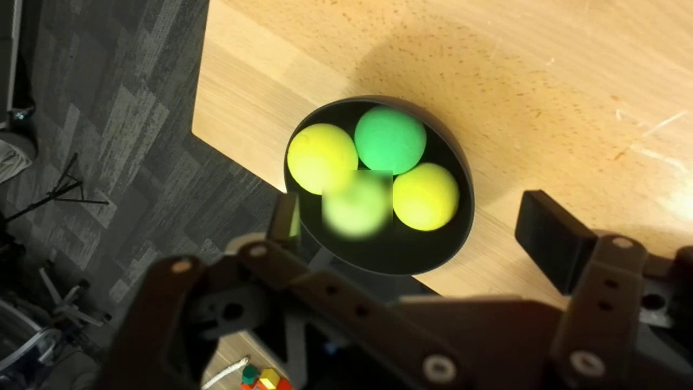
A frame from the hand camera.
Please tell me the depth of the yellow ball located at column 424, row 188 as seen from the camera. Reply in plain English.
I'd estimate 32.6cm.
When you look at this photo, can you tell me which of the two, the green ball located at column 391, row 133 or the black bowl, is positioned farther away from the camera that took it? Reply in plain English.
The black bowl is farther.
For a two-finger grasp, how wide is the yellow ball located at column 424, row 188? Reply in plain English.
I'd say 5.4cm.
